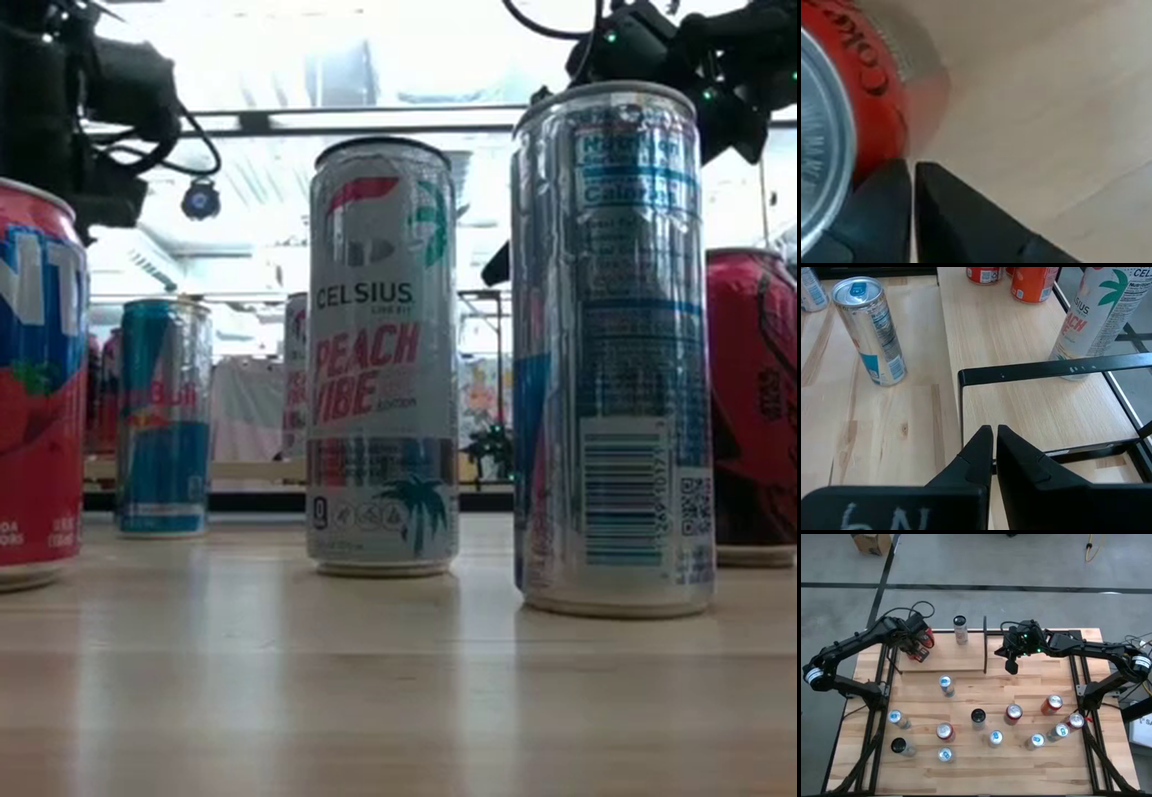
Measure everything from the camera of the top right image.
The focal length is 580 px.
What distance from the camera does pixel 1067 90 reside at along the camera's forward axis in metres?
0.216

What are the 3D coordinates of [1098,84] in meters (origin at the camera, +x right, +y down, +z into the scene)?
(0.042, -0.017, 0.216)

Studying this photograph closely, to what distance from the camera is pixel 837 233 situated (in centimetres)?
7.3

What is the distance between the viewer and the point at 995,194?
22.3 centimetres

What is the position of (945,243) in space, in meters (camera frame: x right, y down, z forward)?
(-0.005, 0.015, 0.081)

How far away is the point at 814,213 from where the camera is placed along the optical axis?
10.2 cm

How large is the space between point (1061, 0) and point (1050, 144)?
0.168 feet

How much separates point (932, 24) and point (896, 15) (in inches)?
0.54

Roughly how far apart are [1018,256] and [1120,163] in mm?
156

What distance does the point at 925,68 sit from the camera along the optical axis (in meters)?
0.215

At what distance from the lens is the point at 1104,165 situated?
0.221 m

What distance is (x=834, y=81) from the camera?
0.324 feet

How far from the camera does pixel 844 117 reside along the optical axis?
100 mm

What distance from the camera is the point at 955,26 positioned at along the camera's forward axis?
213 mm

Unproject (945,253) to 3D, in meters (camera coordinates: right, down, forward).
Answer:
(-0.005, 0.017, 0.082)
